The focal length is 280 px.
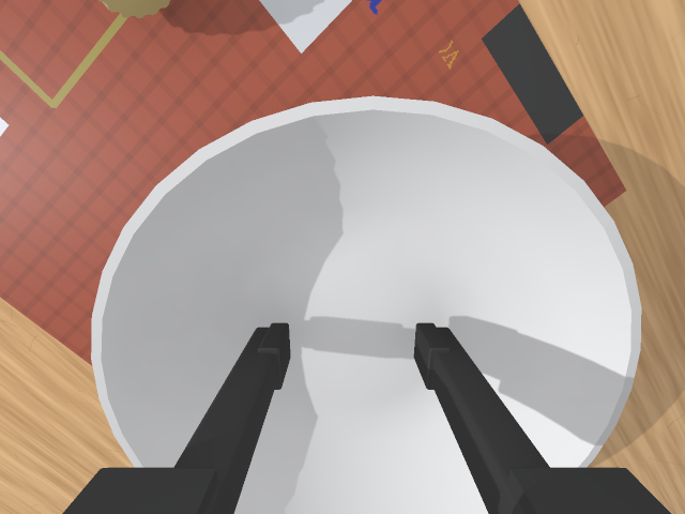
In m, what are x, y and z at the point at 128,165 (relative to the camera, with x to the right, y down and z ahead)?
(-0.081, -0.035, 0.108)

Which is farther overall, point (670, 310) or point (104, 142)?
point (670, 310)

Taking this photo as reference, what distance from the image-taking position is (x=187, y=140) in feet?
0.347

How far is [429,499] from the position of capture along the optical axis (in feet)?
0.411

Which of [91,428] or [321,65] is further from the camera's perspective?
[91,428]

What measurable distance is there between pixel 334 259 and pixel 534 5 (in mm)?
111

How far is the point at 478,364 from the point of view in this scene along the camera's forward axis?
12.6 cm

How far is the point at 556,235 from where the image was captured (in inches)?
3.52

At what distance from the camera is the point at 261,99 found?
0.102 metres

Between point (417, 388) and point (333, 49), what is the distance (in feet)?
0.469

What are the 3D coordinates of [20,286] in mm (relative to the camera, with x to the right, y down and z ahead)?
(-137, 13, 121)

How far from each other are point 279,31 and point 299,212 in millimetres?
61

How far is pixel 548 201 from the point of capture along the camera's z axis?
0.083 meters

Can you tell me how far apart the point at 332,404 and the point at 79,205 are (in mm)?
136

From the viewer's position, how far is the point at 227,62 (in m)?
0.099

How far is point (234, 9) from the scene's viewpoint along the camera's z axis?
95mm

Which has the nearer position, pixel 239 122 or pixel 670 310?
pixel 239 122
